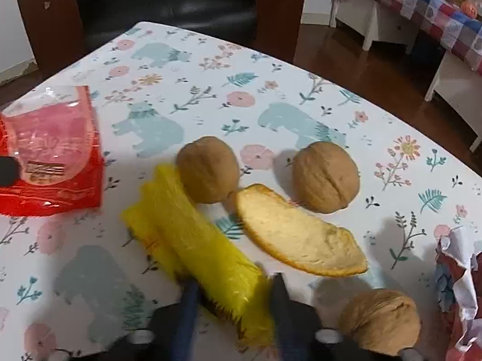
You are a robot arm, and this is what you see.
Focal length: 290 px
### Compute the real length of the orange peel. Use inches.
2.8

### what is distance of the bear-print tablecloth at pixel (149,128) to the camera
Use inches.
7.6

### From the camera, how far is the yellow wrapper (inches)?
4.6

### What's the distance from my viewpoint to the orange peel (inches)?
5.4

